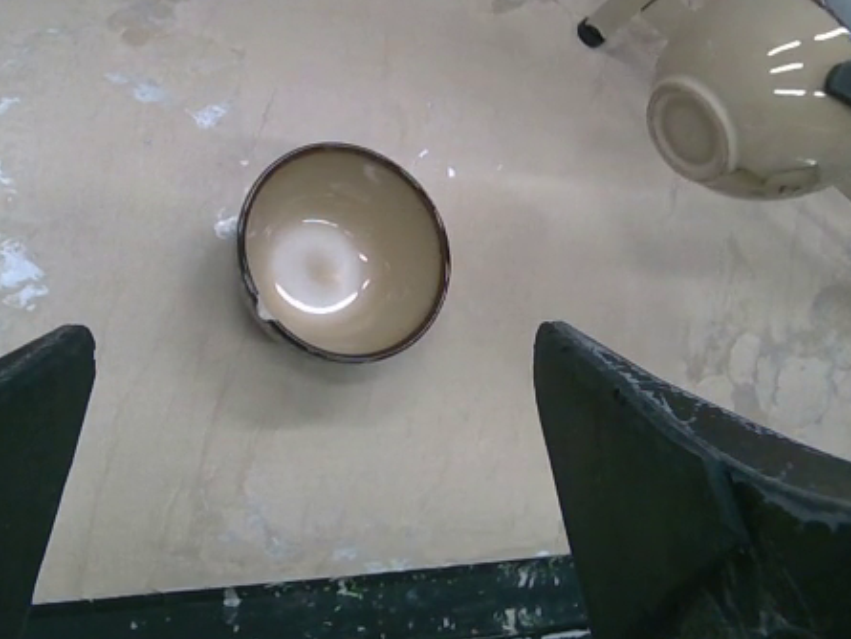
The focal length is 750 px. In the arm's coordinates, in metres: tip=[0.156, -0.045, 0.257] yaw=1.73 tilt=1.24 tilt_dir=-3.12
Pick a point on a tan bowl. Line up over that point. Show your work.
Tan bowl: pixel (341, 236)
Where the gripper would land: (149, 441)
Error right in the picture ~ 0.093 m
Error up in the picture ~ 0.112 m
Picture right, in the arm's axes = (cos(yaw), sin(yaw)) = (cos(1.73), sin(1.73)) = (-0.159, 0.987)
Picture up, in the arm's axes = (-sin(yaw), cos(yaw)) = (-0.987, -0.159)
Move = error right * picture right + error up * picture up = 0.093 * (-0.159, 0.987) + 0.112 * (-0.987, -0.159) = (-0.125, 0.074) m
Goal = tip + move = (0.156, -0.045) + (-0.125, 0.074) = (0.031, 0.029) m
Distance to move = sqrt((-0.125)**2 + 0.074**2) = 0.145 m
Lined up to begin with (within 0.02 m)? 0.145 >= 0.02, so no
